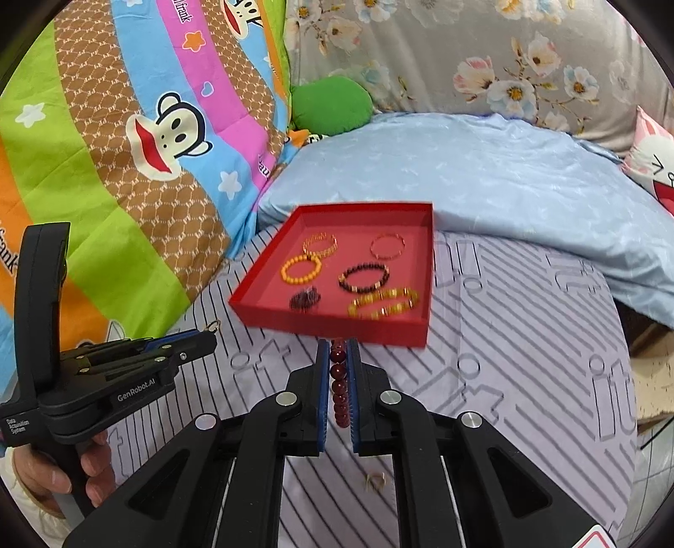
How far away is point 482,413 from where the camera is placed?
0.644ft

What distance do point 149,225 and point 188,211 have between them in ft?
0.262

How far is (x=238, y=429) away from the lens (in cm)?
6.5

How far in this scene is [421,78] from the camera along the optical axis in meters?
0.772

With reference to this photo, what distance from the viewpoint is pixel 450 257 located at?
1.165 ft

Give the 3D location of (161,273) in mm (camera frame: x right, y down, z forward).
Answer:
(-300, -18, 370)

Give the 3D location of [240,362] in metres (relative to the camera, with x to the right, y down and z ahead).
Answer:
(-0.122, 0.097, 0.299)

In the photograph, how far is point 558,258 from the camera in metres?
0.304

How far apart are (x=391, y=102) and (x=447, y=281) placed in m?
0.987

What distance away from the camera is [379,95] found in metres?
0.908

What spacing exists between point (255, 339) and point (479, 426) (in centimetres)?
30.5

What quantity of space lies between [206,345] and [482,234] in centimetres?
40.8

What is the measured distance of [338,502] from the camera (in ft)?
0.554

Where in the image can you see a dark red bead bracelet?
[339,386]

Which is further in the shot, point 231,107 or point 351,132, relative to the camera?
point 351,132

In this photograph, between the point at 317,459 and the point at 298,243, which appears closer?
the point at 317,459

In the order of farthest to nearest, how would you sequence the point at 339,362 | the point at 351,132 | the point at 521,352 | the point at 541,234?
the point at 351,132, the point at 541,234, the point at 521,352, the point at 339,362

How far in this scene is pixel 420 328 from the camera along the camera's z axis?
0.237 m
